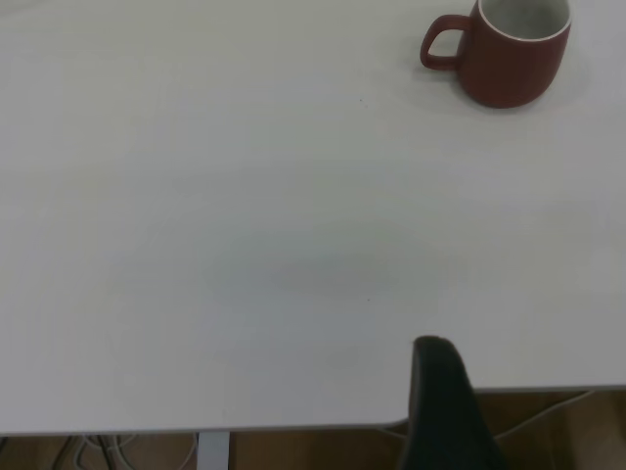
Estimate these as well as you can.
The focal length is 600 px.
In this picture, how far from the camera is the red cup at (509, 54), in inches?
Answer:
18.8 in
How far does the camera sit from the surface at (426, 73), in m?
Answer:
0.549 m
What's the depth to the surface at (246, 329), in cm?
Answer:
45.0 cm
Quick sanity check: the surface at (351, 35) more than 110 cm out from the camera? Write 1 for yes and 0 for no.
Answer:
0
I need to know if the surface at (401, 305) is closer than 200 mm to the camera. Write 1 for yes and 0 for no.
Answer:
0
